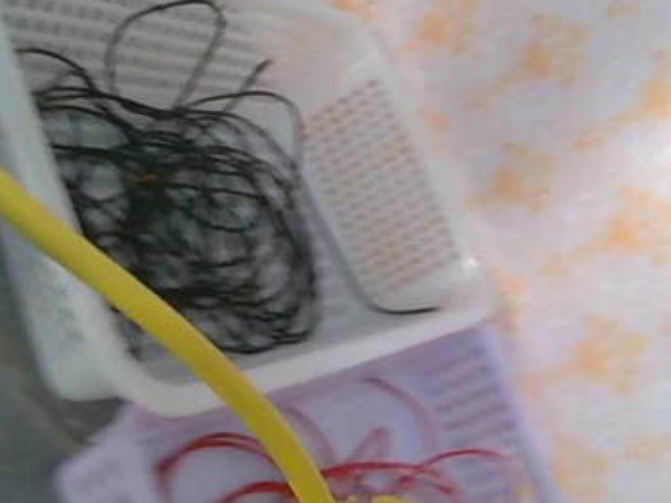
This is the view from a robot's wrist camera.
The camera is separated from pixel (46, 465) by 37 cm.
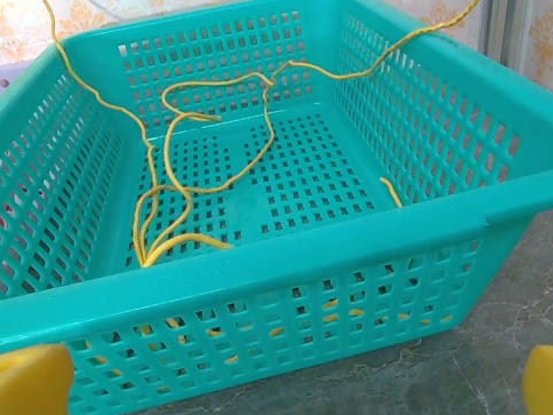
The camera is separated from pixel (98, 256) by 29 cm.
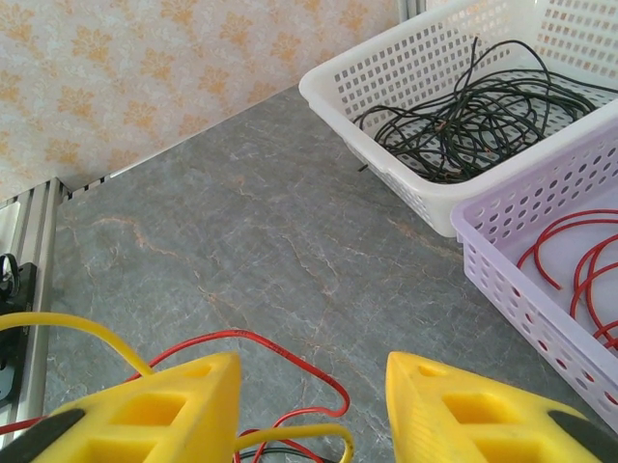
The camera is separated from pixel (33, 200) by 63 cm.
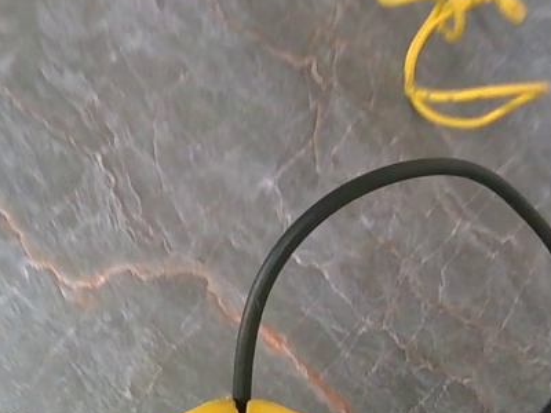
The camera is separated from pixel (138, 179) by 19 cm.
